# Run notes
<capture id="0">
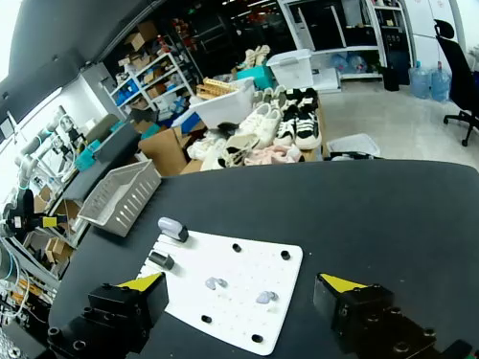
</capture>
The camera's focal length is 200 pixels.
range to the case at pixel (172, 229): 33.4 centimeters.
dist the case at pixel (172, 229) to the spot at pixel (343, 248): 28.0 centimeters.
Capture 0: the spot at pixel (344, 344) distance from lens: 5.1 centimeters.
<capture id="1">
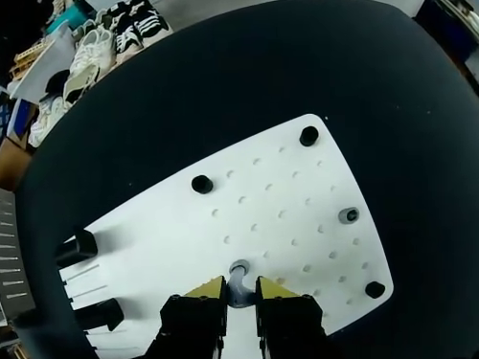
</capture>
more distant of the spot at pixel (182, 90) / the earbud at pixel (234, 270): The spot at pixel (182, 90).
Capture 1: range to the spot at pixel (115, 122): 17.8 centimeters.
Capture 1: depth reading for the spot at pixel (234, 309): 11.8 centimeters.
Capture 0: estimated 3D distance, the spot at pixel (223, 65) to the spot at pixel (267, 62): 267.6 centimeters.
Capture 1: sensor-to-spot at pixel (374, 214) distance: 12.8 centimeters.
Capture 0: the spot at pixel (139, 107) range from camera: 403.6 centimeters.
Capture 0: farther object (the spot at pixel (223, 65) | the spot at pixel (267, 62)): The spot at pixel (223, 65).
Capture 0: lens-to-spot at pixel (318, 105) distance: 101.4 centimeters.
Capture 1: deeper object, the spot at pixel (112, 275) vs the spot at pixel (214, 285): The spot at pixel (112, 275).
